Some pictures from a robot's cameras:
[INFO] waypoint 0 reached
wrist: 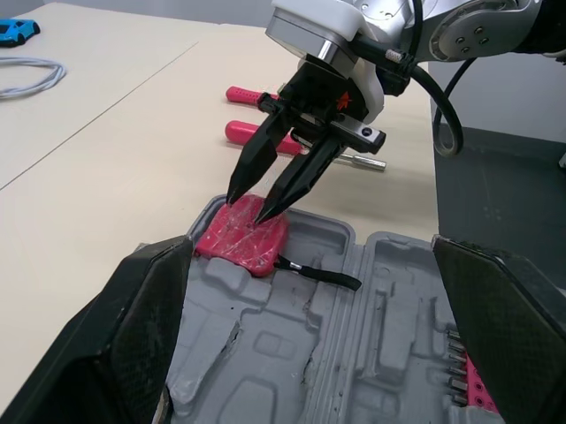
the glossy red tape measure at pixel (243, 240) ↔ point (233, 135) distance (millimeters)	159
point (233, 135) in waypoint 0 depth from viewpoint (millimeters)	369
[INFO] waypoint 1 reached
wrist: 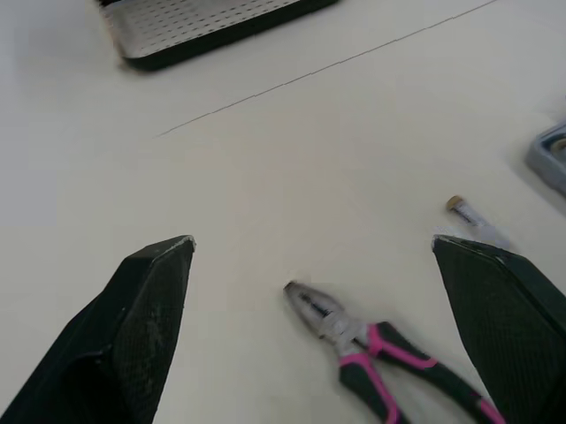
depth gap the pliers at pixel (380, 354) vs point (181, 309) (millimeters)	121
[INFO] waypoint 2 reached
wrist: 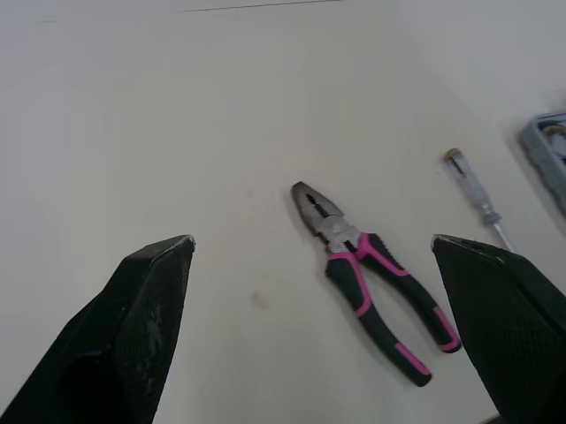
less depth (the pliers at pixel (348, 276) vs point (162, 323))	point (162, 323)
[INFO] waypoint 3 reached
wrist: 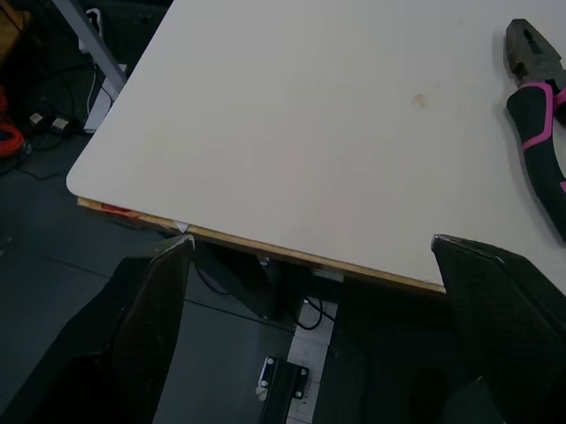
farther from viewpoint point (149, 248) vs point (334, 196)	point (334, 196)
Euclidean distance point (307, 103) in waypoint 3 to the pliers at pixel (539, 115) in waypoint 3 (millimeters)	138
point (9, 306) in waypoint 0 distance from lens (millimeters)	233
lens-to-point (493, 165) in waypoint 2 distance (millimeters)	312
